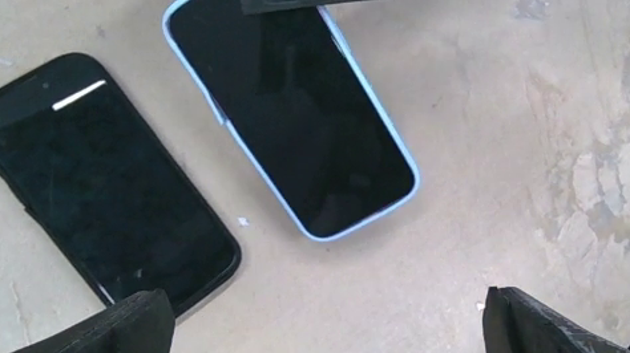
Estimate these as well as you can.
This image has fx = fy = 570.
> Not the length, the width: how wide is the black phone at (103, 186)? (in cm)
7.4
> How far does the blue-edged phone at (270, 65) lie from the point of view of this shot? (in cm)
28.4
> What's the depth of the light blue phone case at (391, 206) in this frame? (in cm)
32.5
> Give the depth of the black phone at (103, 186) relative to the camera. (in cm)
30.5
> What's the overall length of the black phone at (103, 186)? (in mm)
151
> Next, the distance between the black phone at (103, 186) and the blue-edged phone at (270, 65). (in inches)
4.4
